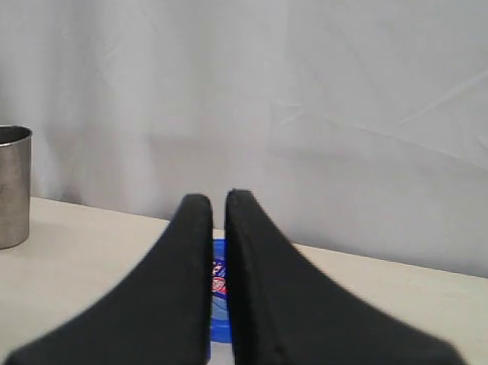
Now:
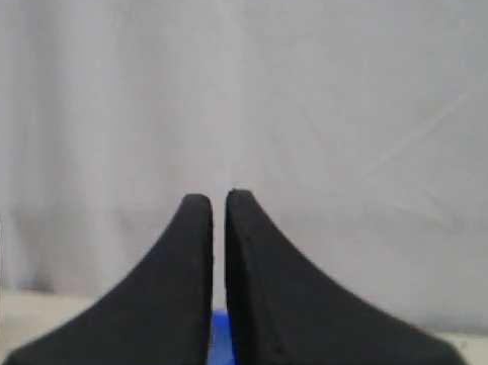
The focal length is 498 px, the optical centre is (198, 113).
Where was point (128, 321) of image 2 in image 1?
on the gripper
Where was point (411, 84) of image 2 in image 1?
[479, 22]
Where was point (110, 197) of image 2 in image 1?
[142, 119]
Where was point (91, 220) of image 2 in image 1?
[122, 140]
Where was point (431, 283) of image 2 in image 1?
[467, 231]
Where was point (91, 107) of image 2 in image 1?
[127, 25]
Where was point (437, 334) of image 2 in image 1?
[466, 281]
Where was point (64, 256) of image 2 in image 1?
[93, 172]
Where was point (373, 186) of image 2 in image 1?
[419, 129]
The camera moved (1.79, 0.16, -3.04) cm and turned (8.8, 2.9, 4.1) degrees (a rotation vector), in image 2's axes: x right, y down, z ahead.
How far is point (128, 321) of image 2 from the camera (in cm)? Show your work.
Match in image 1: it moves with the camera, so can't triangulate
Estimated depth ≈ 6.4 cm
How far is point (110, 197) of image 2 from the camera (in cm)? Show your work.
Match in image 1: (142, 119)
Lens distortion: small
With the camera's turn undone = (142, 119) rotated by (-8.8, -2.9, -4.1) degrees = (119, 202)
Disparity in x = 119 - 110 = 9 px, too small to triangulate
Estimated depth ≈ 76.9 cm
